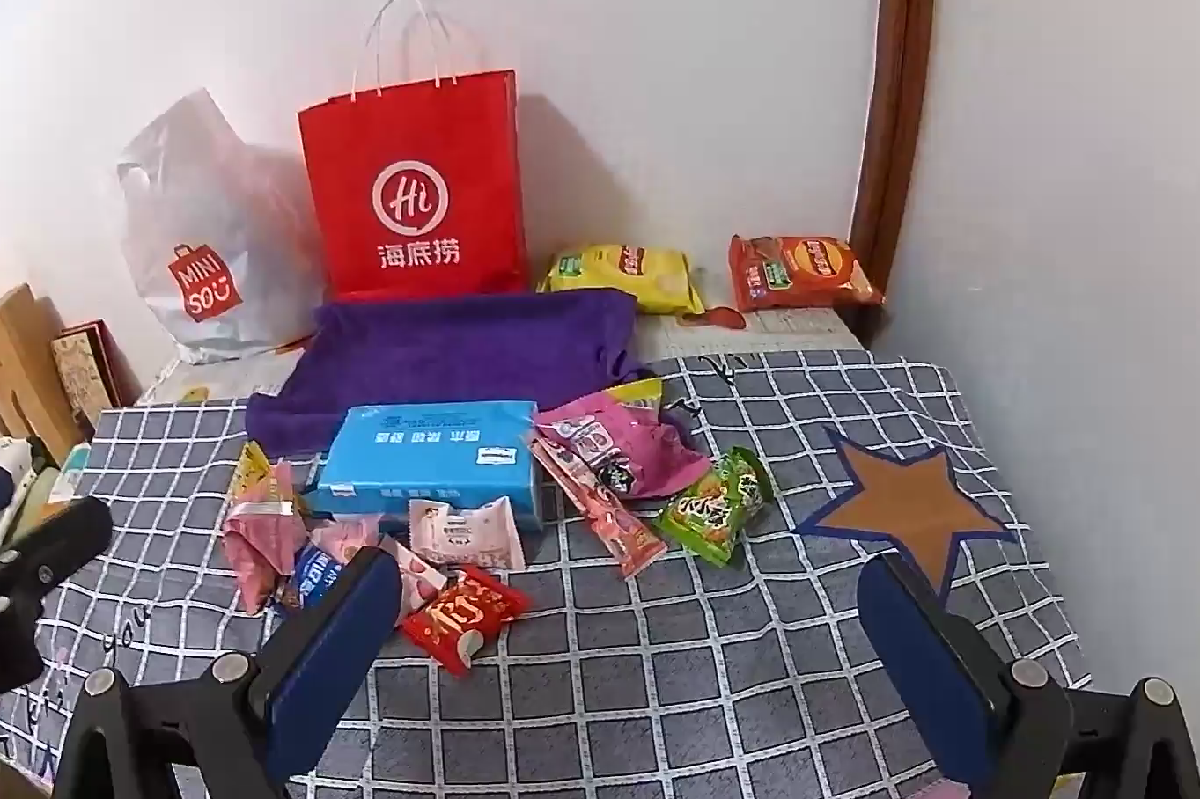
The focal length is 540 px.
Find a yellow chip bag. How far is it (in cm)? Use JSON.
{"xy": [655, 274], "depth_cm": 62.3}
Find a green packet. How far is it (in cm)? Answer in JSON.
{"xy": [704, 516], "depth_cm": 35.3}
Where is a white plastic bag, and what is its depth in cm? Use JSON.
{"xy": [220, 243], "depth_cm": 44.3}
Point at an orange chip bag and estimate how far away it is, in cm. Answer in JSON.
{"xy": [773, 270], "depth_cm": 64.6}
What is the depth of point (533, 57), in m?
0.520
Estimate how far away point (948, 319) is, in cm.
57.1
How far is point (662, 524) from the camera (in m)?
0.377
